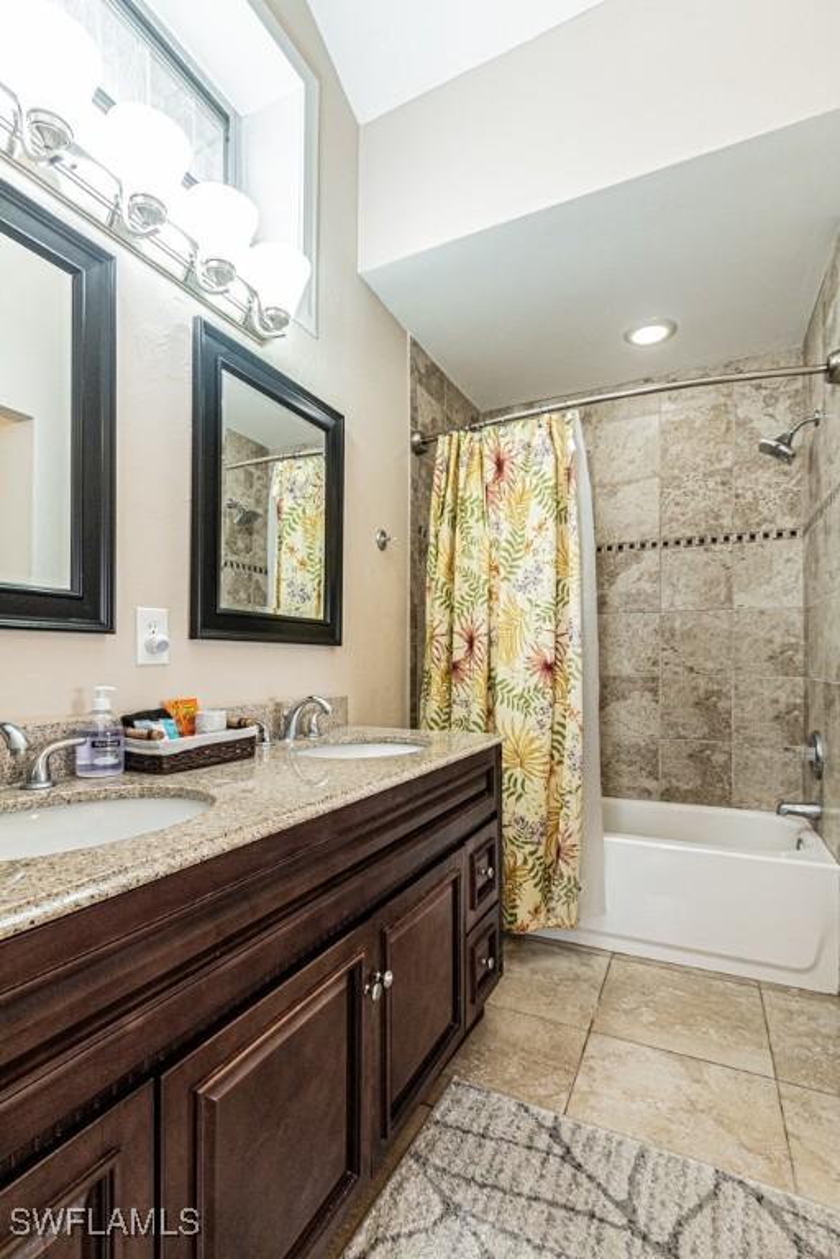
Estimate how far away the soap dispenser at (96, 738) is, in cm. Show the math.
Edge pixels: (99, 685), (99, 778)
True size ≈ 16.2 cm
Size in the image = 778 − 685 = 93 px
Focal length ≈ 610 px
Depth = focal length × true size / size in the image = 610 × 16.2 / 93 = 106.3 cm
